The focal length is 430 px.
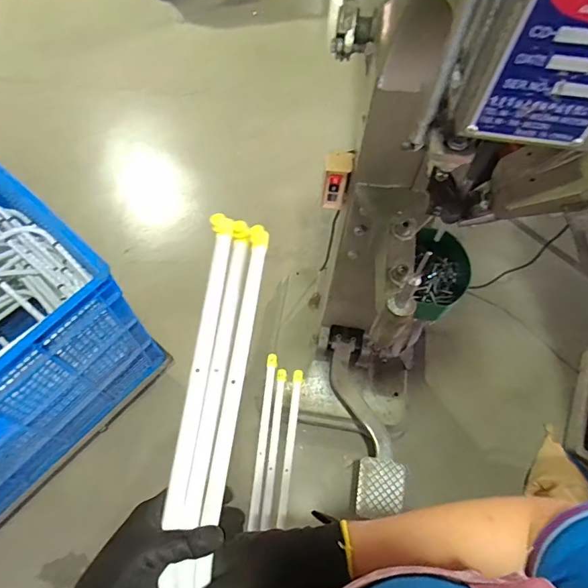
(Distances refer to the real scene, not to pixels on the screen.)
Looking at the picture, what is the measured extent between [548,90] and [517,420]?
1560 millimetres

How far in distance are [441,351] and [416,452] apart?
0.377 meters

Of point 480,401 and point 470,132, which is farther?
point 480,401

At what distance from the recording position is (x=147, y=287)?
76.26 inches

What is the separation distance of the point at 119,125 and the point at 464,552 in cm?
211.2

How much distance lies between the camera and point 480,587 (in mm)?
220

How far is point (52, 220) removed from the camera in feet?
3.312

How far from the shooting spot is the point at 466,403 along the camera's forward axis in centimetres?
156.6

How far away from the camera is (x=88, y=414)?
1.270m

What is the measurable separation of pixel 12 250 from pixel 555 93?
56.09 inches

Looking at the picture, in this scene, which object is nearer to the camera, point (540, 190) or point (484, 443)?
point (540, 190)

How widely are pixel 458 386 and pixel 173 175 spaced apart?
157.6cm

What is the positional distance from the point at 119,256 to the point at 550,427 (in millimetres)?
1806

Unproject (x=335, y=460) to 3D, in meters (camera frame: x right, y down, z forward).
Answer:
(0.135, 0.546, 1.401)

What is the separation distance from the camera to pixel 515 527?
325mm

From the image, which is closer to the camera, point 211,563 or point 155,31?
point 211,563

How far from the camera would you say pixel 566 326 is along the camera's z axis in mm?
1816

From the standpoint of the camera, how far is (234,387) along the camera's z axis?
0.461m

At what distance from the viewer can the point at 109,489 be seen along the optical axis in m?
1.406

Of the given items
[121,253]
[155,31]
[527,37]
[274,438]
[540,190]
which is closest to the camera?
[527,37]

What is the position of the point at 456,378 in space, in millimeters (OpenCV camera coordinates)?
(597, 311, 1595)

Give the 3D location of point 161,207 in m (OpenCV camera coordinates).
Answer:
(-0.623, -0.406, 2.036)

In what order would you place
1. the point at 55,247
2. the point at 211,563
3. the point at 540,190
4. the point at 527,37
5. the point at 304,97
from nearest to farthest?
the point at 527,37
the point at 540,190
the point at 211,563
the point at 55,247
the point at 304,97
